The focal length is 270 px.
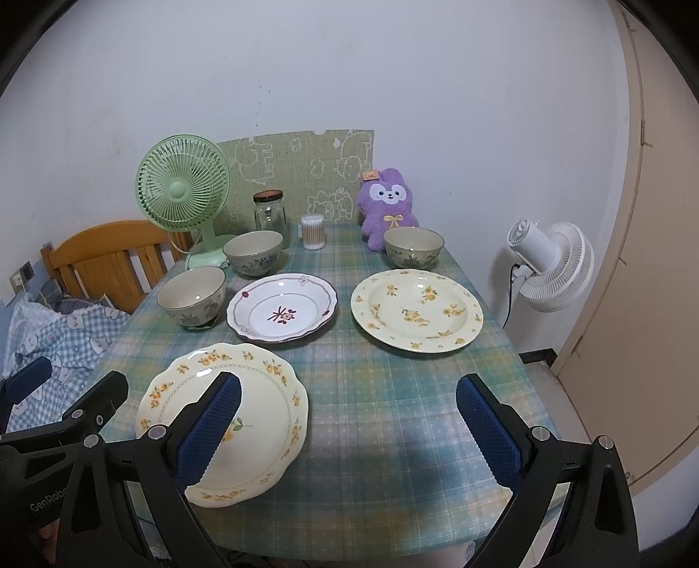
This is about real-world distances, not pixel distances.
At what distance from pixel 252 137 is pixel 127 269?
663mm

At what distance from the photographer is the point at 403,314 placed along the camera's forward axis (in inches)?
16.71

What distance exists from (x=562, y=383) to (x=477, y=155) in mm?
1213

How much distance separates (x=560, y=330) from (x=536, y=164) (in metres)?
0.884

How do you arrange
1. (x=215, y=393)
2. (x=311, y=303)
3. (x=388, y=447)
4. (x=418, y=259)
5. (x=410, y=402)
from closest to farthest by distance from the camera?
(x=215, y=393), (x=388, y=447), (x=410, y=402), (x=311, y=303), (x=418, y=259)

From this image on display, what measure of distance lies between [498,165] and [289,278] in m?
0.675

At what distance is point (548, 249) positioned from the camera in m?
0.579

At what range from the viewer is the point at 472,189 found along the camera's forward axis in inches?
26.94

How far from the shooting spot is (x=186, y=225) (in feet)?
1.619

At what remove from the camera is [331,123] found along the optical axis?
0.579 m

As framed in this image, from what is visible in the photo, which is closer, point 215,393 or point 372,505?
point 215,393

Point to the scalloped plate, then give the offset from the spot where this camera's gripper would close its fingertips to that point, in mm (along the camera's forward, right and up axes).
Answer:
(262,393), offset (167, -102, -76)

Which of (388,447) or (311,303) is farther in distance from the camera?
(311,303)

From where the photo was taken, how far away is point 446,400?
29.7 centimetres

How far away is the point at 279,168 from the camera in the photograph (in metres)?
0.641

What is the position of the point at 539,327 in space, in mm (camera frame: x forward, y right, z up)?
(1040, 910, -133)

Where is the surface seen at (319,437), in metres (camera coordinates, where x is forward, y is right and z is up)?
(0.264, -0.030, -0.149)

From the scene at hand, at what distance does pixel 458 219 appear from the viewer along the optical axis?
29.11 inches
